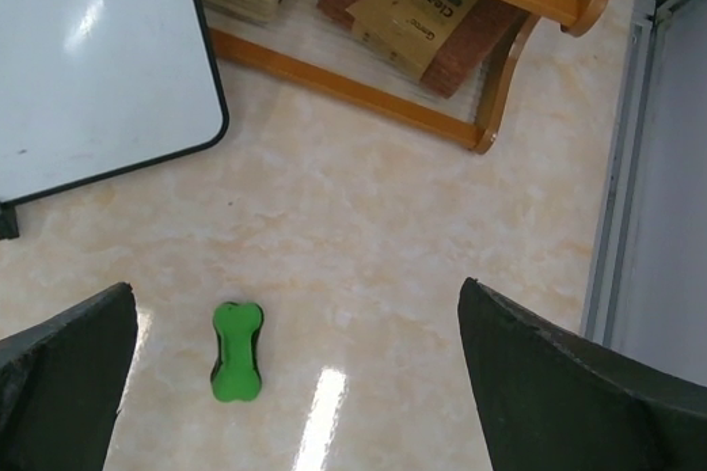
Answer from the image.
Operator: Robot, how far are your fingertips from the green eraser at (236, 352)? Round it. Answer in a sentence.
Robot: The gap is 27 centimeters.
